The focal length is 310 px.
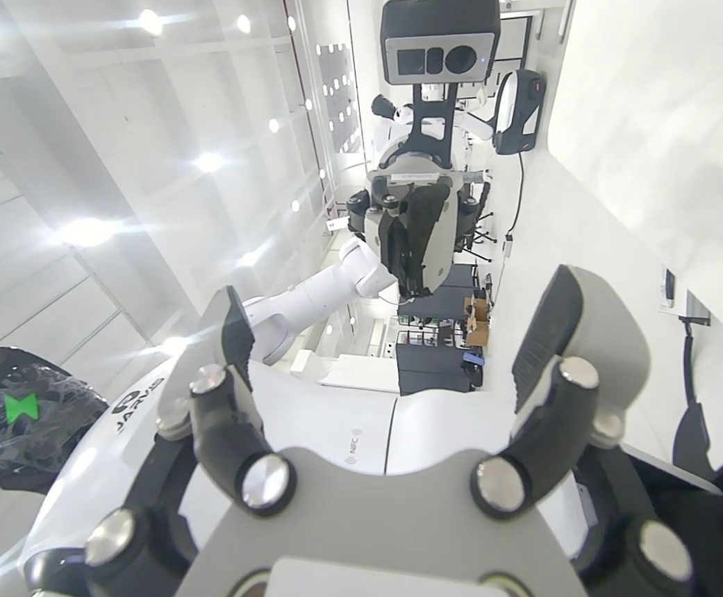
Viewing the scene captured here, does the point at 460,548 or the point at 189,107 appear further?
the point at 189,107

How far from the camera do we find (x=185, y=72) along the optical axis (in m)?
4.393

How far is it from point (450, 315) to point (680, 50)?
5.013 metres

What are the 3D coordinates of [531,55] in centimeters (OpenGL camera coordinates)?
(159.5, 227.1, -251.9)

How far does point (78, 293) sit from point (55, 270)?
354 millimetres

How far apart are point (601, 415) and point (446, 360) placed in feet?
17.915

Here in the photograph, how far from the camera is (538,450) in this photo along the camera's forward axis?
6.3 centimetres

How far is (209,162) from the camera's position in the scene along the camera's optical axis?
488.4 cm

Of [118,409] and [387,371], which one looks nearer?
[118,409]

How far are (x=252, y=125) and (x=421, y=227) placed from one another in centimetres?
639.6

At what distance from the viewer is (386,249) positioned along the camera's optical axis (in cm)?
15.6

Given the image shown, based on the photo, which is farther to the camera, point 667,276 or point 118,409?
point 667,276

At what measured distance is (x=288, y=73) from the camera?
605.7 centimetres

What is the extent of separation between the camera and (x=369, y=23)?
18.215 ft

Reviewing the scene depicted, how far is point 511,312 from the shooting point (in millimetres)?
3386

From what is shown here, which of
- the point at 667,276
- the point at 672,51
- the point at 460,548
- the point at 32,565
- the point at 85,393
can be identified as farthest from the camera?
the point at 667,276

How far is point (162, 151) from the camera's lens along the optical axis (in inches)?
171.51

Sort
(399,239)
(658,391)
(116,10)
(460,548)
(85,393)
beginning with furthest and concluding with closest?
(116,10)
(658,391)
(85,393)
(399,239)
(460,548)

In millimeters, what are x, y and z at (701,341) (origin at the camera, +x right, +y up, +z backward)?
(1105, -137, -933)

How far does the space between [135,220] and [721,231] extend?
525.6cm

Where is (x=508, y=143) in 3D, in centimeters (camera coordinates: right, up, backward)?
(133.8, 141.3, -255.3)

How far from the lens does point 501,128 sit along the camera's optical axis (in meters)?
2.541

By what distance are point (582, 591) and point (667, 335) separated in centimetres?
153.7
